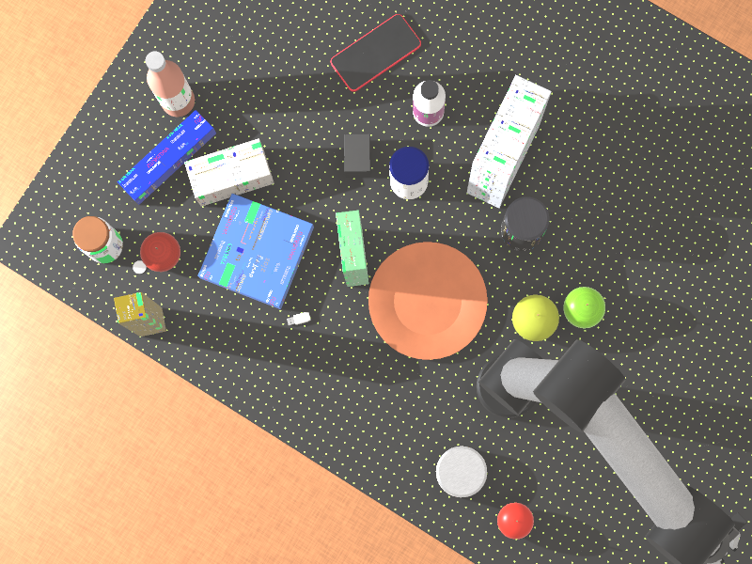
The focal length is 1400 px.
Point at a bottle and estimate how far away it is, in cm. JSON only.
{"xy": [169, 85], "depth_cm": 231.5}
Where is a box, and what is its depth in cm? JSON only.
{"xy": [139, 314], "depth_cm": 222.8}
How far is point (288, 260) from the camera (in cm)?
239.4
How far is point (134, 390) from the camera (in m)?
3.200
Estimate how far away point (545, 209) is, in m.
2.319
